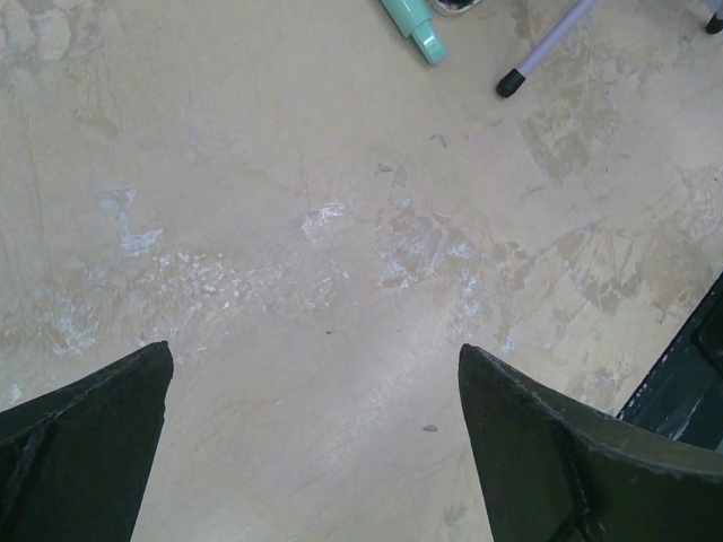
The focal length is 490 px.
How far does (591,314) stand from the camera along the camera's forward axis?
514 mm

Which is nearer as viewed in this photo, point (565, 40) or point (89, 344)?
point (89, 344)

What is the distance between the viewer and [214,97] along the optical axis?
40.2 cm

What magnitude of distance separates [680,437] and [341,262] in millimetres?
411

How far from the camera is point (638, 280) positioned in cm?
54.6

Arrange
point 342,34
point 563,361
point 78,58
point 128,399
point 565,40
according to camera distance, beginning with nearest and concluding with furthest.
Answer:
point 128,399
point 78,58
point 342,34
point 563,361
point 565,40

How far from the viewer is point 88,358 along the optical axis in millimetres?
340

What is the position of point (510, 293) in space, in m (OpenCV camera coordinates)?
(0.144, 0.022, 0.481)

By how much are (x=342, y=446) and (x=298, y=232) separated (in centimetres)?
18.3

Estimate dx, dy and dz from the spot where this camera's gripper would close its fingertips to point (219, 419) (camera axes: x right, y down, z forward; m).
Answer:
(-0.095, 0.089, 0.219)

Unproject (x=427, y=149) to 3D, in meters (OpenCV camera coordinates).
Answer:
(0.063, -0.117, 0.471)

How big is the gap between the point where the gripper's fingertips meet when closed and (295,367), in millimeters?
255

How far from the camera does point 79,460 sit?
9.0 centimetres

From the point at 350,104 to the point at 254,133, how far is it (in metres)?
0.096

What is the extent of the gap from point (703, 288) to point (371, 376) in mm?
431

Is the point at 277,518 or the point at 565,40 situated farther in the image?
the point at 565,40

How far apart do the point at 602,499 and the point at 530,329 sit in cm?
43.4

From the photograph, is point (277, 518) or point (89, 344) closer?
point (89, 344)

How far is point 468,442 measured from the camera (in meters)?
0.440

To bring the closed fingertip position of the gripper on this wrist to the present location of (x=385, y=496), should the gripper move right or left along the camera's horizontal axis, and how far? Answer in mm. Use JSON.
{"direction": "right", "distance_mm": 34}

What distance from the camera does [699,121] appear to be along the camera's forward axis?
0.624 meters

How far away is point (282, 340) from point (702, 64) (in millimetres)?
648

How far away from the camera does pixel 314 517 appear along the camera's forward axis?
38.1cm

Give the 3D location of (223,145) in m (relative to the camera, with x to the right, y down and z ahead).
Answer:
(-0.116, -0.105, 0.399)

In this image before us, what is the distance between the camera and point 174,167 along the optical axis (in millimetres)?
382

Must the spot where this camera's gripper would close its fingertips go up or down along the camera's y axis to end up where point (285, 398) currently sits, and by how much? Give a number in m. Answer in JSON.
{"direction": "down", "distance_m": 0.077}

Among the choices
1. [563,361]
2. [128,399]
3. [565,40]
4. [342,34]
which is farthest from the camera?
[565,40]
